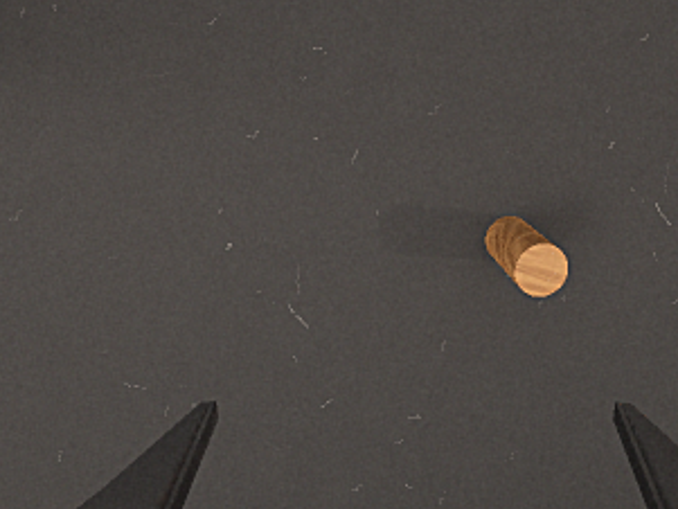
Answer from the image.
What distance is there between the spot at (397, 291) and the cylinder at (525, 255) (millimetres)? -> 117
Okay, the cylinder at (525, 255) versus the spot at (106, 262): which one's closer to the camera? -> cylinder at (525, 255)
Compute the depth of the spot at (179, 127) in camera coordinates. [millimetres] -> 455
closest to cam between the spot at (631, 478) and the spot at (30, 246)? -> spot at (30, 246)
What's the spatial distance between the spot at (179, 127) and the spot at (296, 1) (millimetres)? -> 119
